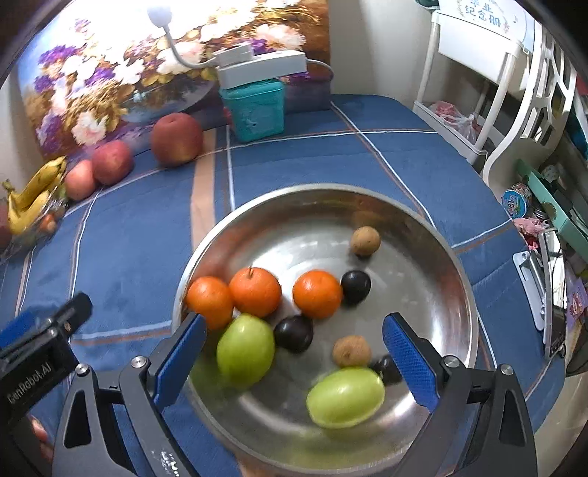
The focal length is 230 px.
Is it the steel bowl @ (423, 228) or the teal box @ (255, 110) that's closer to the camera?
The steel bowl.
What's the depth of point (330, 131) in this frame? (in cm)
30.6 centimeters.
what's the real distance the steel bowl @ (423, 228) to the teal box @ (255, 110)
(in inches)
9.8 inches.
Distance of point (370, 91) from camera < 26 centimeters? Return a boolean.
False
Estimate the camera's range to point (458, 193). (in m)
0.247 meters.
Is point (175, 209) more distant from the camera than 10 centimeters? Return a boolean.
True
